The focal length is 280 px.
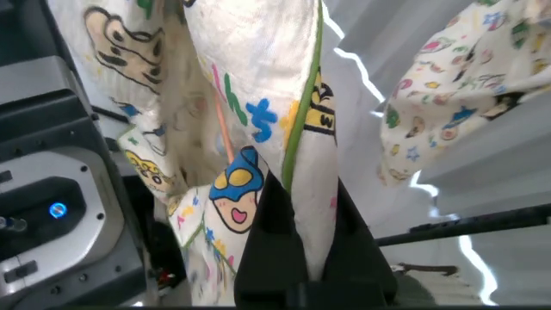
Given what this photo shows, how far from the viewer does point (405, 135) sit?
0.53 meters

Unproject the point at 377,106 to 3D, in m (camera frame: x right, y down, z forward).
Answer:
(0.555, -0.262, 1.463)

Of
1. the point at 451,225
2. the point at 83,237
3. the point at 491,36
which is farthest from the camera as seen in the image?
the point at 451,225

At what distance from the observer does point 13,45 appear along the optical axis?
361 mm

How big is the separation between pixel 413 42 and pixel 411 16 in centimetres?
10.9

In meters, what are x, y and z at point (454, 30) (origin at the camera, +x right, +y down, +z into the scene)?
(0.361, -0.249, 0.544)

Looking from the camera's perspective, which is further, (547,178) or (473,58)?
(547,178)

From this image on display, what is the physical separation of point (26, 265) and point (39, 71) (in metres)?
0.24

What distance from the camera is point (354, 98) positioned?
145.5 cm

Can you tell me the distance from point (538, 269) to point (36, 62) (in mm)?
1657

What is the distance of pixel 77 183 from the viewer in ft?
1.07

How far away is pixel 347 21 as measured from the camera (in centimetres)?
149.1

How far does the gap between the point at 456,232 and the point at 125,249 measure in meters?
0.63

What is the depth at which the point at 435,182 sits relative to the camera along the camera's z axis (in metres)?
1.33

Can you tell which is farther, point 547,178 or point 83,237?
point 547,178

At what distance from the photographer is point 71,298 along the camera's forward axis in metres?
0.30

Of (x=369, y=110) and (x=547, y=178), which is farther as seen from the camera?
(x=369, y=110)

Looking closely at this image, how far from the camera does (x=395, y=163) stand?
0.54 meters

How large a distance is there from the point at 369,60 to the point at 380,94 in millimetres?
190

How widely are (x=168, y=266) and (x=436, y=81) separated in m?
0.75

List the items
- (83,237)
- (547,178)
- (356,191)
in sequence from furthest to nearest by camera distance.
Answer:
(356,191)
(547,178)
(83,237)

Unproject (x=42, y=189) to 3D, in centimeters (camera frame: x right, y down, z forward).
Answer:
(-26.3, 3.9, 31.5)

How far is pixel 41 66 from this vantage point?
358mm
